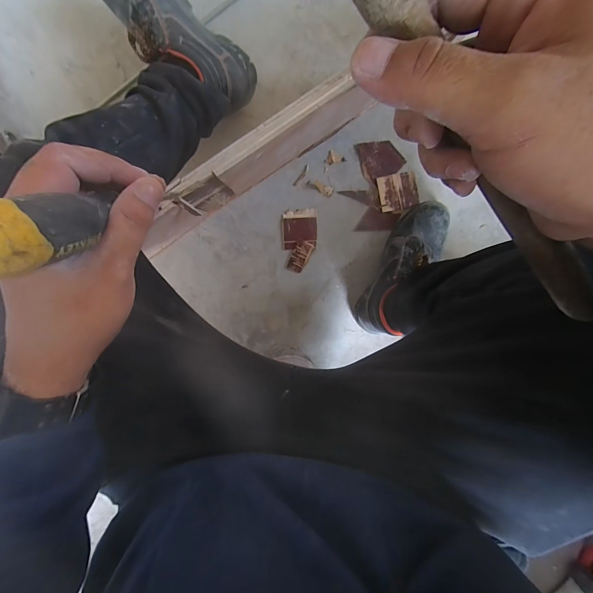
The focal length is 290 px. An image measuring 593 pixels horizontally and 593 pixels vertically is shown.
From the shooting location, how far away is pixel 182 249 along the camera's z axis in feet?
2.04

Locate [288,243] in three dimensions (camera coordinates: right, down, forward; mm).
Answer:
(-16, -113, 615)

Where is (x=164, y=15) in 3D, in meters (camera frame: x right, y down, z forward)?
(-0.205, -0.436, 0.451)

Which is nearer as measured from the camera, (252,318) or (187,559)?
(187,559)

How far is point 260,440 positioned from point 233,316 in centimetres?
42.3

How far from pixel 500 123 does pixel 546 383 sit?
0.20 meters

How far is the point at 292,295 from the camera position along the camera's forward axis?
641 millimetres

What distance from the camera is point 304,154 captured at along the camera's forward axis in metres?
0.60

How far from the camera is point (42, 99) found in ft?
1.90

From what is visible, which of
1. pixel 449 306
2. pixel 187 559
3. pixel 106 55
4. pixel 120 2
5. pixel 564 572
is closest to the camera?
pixel 187 559

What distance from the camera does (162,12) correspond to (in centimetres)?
45.0

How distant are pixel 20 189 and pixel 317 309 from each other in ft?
1.76

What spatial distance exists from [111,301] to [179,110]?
36.9 centimetres

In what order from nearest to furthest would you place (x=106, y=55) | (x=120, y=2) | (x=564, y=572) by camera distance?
1. (x=120, y=2)
2. (x=106, y=55)
3. (x=564, y=572)

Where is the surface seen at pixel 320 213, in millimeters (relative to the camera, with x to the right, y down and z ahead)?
(49, -175, 614)

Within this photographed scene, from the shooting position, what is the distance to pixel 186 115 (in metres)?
0.44

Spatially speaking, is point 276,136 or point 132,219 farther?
point 276,136

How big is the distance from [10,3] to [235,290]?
68.9cm

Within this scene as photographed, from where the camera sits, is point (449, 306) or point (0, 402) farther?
point (449, 306)

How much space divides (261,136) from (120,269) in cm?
23.9

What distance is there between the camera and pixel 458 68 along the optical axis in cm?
9.9

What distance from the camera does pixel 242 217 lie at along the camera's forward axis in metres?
0.61

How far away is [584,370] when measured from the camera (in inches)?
7.30
